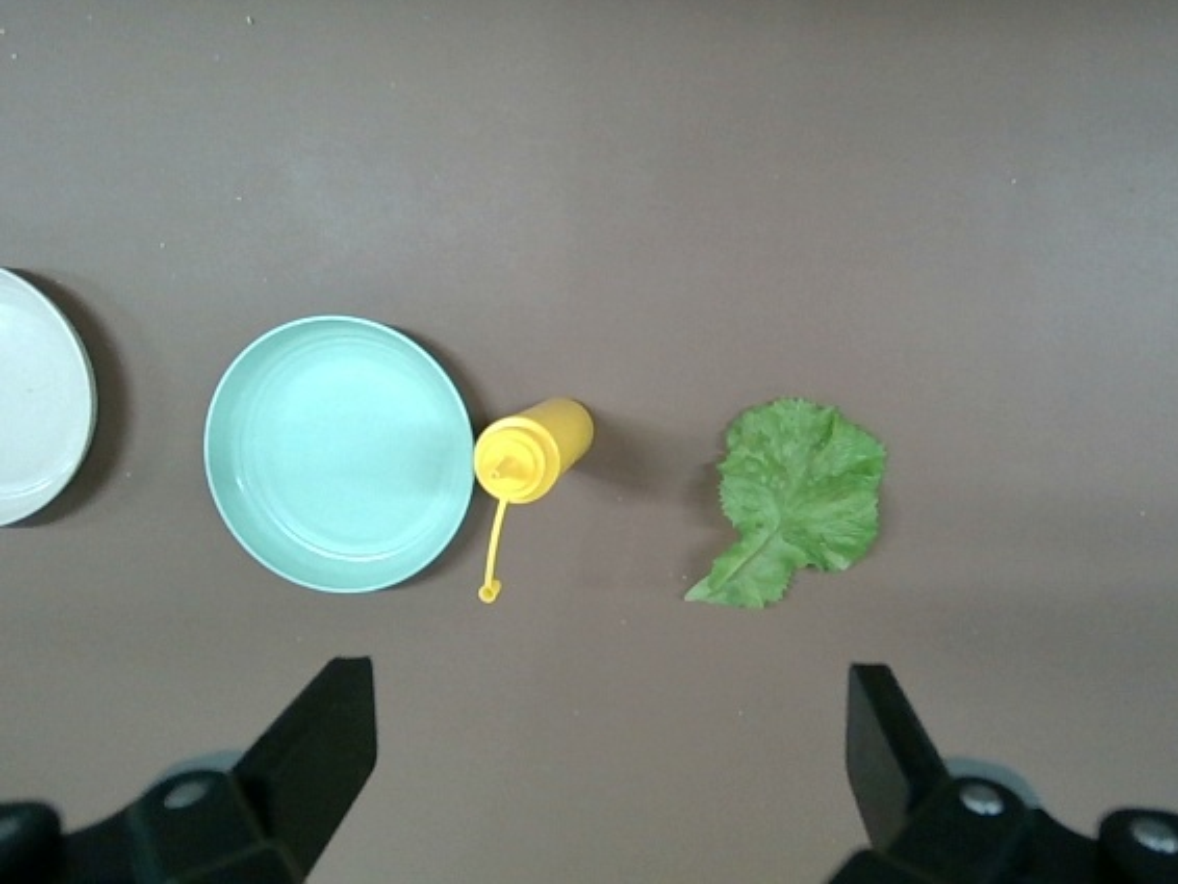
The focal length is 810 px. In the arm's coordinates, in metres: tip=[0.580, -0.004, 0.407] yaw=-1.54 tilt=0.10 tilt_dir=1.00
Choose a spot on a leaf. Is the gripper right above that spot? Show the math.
Leaf: at (802, 469)
Going straight down, the gripper lands at: (698, 438)
Offset right in the image ≈ 0.071 m
Offset up in the image ≈ -0.020 m
Image right, in the arm's axes = (cos(yaw), sin(yaw)) = (cos(-1.54), sin(-1.54)) = (0.031, -1.000)
Image up, in the arm's axes = (-sin(yaw), cos(yaw)) = (1.000, 0.031)
Move = offset right × image right + offset up × image up = 0.071 × (0.031, -1.000) + (-0.020) × (1.000, 0.031) = (-0.018, -0.072) m
Target = tip + move = (0.580, -0.004) + (-0.018, -0.072) = (0.562, -0.076) m
Distance to move = √((-0.018)² + (-0.072)²) = 0.074 m
Lined up (within 0.02 m)? 0.074 ≥ 0.02, so no
